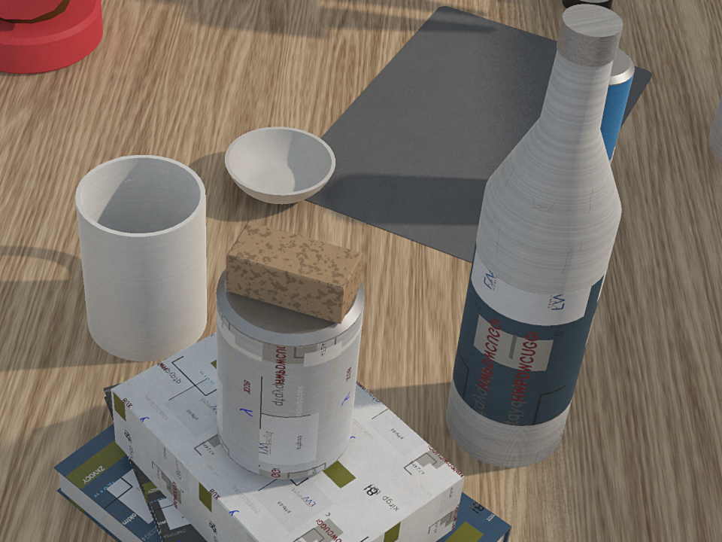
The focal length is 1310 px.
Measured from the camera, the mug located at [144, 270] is 31.9 in away.
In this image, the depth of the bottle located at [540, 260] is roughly 27.7 in.
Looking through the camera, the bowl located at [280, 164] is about 40.2 in away.
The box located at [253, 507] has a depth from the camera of 27.0 in.
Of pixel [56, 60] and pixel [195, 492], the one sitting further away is pixel [56, 60].
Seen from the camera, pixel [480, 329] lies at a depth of 30.0 in.
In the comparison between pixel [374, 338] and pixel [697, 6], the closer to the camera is pixel [374, 338].
